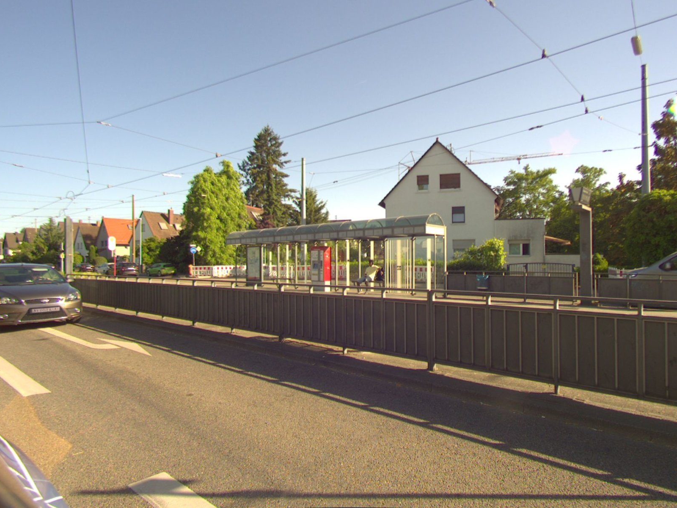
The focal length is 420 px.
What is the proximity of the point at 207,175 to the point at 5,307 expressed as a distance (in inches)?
1658

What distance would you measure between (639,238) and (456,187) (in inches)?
696

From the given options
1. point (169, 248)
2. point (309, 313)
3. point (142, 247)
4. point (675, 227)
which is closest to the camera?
point (309, 313)

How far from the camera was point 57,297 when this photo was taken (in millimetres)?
10398

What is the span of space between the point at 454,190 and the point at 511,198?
78.5 feet

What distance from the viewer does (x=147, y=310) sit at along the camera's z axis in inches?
409

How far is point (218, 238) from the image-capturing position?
1810 inches

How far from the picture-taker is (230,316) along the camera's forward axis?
26.3 ft

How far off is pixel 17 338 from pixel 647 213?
22.8 meters

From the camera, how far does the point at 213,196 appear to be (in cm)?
4658

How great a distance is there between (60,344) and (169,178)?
31.8m

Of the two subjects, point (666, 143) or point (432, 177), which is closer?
point (666, 143)

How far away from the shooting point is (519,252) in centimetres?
3404

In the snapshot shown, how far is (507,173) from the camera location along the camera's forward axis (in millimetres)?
55958

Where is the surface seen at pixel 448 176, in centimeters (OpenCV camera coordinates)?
(940, -640, 3570)

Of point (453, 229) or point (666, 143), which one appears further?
point (453, 229)

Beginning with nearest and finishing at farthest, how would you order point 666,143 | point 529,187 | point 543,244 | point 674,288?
point 674,288 → point 666,143 → point 543,244 → point 529,187

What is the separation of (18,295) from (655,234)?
23.5 metres

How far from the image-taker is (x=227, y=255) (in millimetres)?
47253

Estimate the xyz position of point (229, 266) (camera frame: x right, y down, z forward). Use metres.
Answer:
(-11.69, 1.27, 46.09)

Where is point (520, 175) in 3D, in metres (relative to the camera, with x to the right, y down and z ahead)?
(24.36, -10.21, 55.56)

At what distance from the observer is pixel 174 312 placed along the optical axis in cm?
945

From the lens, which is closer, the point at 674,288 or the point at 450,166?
the point at 674,288
